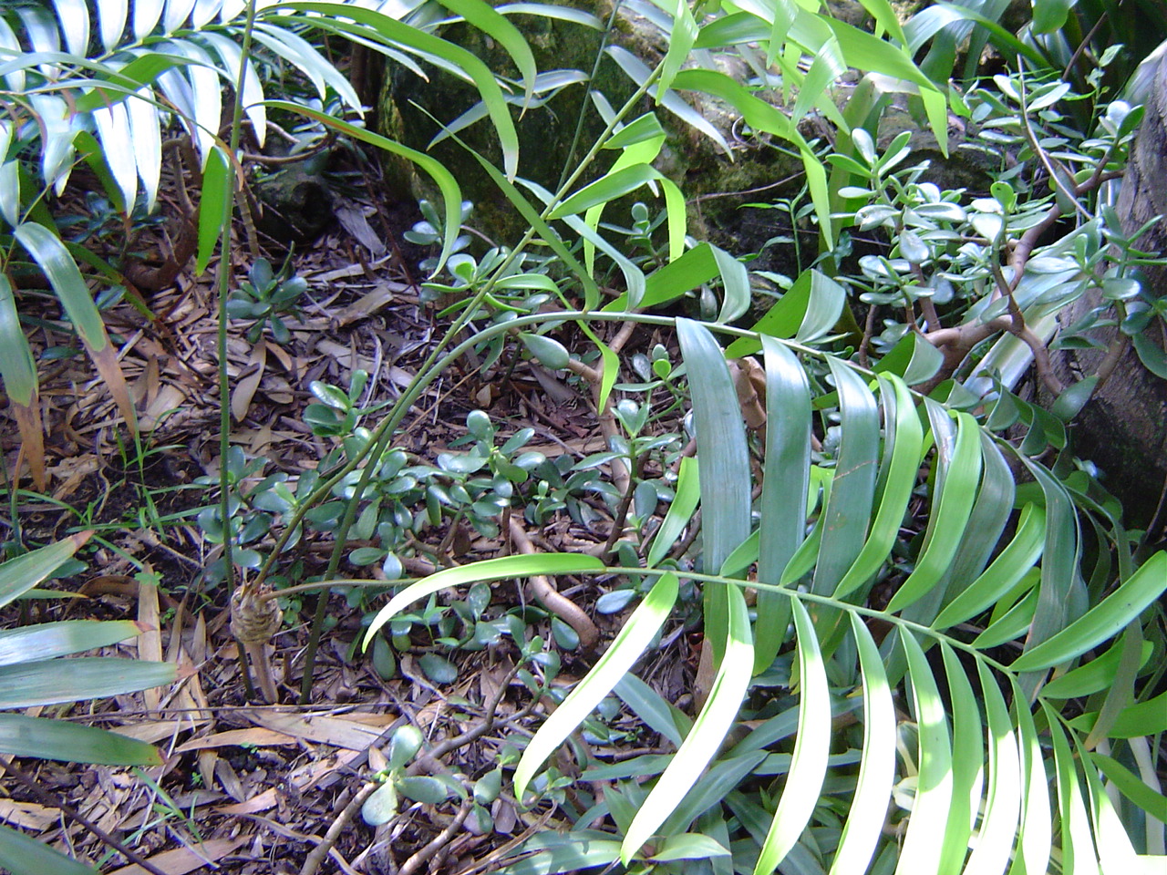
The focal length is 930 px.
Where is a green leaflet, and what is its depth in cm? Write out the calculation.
Location: (717, 463)
Opposite edges: (703, 325), (719, 659)
Span in the image = √((719 − 703)² + (659 − 325)²) = 334 px
Actual span ≈ 16.2 cm
Distance = focal length × actual span / span in the image = 930 × 16.2 / 334 = 45.1 cm
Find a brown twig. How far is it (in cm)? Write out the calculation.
Location: (604, 420)
Opposite edges: (576, 359), (627, 490)
Span in the image = √((627 − 576)² + (490 − 359)²) = 141 px
Actual span ≈ 10.6 cm
Distance = focal length × actual span / span in the image = 930 × 10.6 / 141 = 69.9 cm
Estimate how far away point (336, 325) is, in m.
0.85
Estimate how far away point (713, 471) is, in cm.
44.4
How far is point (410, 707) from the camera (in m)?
0.62
